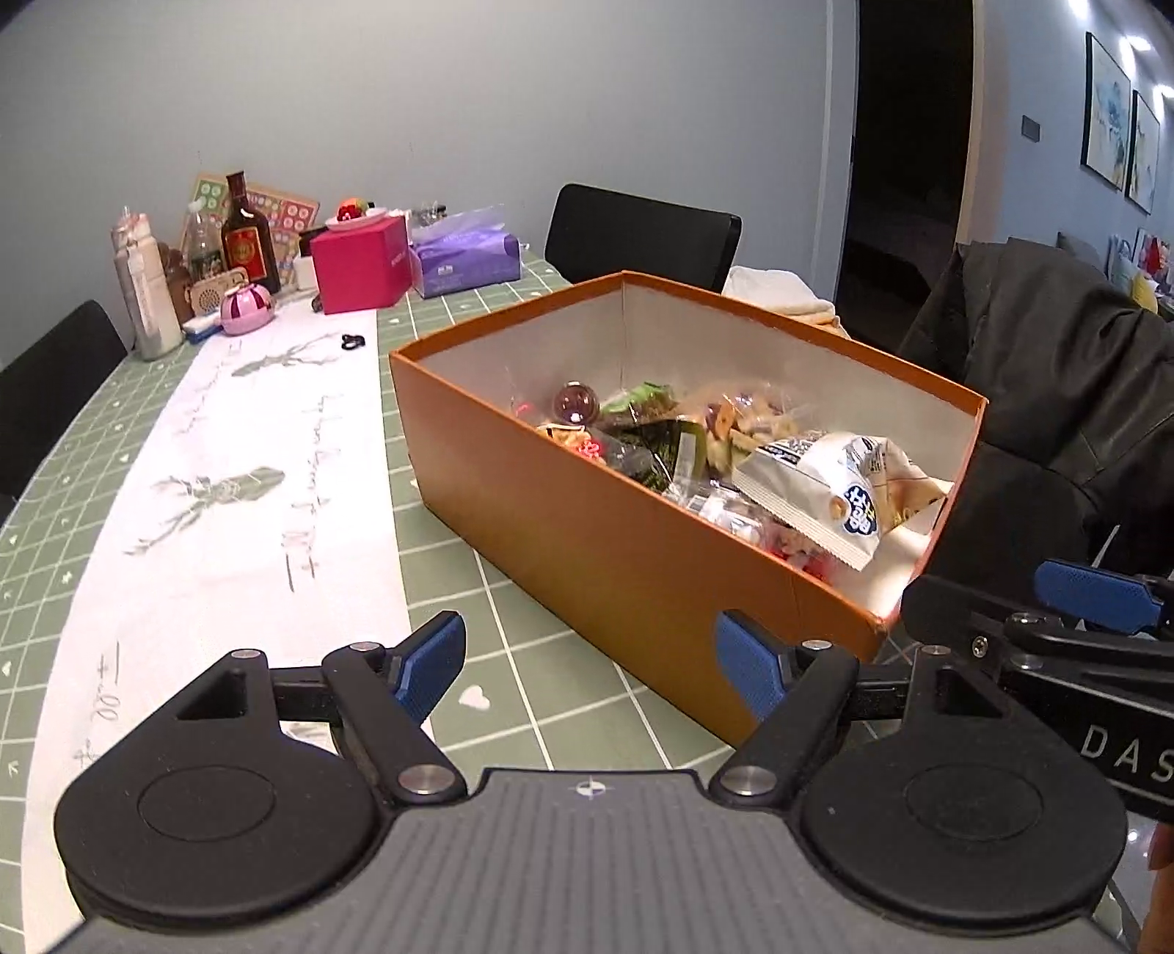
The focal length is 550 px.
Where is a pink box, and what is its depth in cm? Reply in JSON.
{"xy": [360, 263], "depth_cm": 67.8}
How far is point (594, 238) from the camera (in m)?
0.811
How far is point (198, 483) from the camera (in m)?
0.402
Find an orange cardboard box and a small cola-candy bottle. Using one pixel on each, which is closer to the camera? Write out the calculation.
Orange cardboard box: at (630, 543), depth ≈ 22.2 cm
Small cola-candy bottle: at (576, 401), depth ≈ 38.3 cm
Depths: 22.2 < 38.3
Closer: orange cardboard box
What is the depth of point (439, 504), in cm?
35.1
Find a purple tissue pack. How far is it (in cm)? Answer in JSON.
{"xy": [469, 257], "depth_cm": 72.8}
